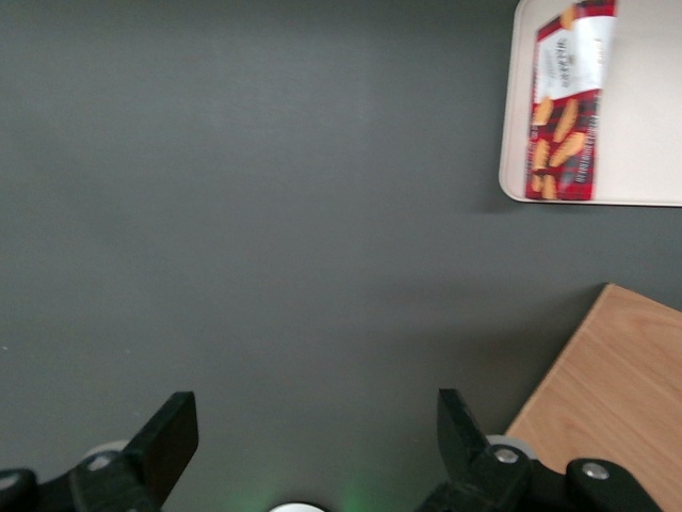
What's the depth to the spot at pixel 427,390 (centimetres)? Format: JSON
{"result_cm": 64.2}
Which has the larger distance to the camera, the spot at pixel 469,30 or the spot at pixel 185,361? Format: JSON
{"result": "spot at pixel 185,361"}
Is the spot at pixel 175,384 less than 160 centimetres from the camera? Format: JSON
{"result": true}
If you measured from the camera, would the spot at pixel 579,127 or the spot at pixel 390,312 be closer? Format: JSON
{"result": "spot at pixel 579,127"}
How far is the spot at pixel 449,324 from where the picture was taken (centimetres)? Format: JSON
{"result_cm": 61.7}
